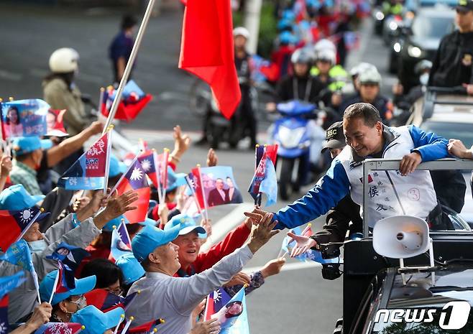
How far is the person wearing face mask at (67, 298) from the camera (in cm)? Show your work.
Opposite edges: (39, 286), (95, 286)
Actual size ≈ 31.8 cm
Apparent size = 95 − 39 = 56 px
Focal length ≈ 2210 px
Distance = focal length × actual size / apparent size = 2210 × 31.8 / 56 = 1255.0 cm
